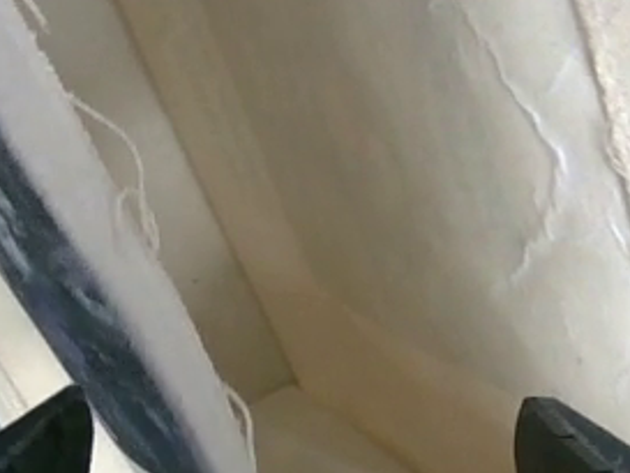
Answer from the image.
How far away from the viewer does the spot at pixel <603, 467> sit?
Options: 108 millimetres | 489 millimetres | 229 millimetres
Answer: 108 millimetres
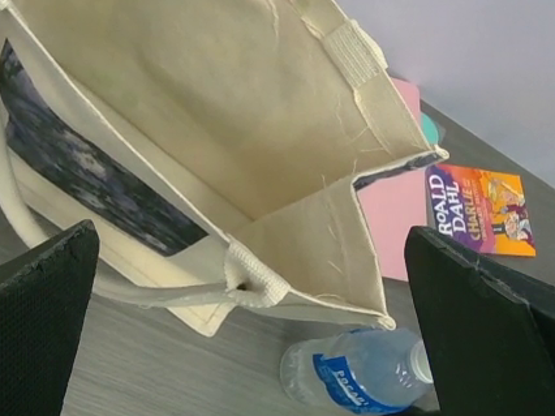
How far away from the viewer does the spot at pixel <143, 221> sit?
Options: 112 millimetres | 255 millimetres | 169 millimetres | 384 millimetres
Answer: 384 millimetres
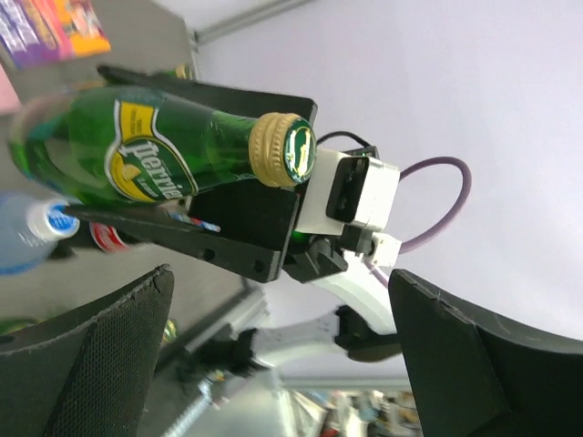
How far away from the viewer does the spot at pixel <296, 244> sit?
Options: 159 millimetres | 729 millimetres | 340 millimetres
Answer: 340 millimetres
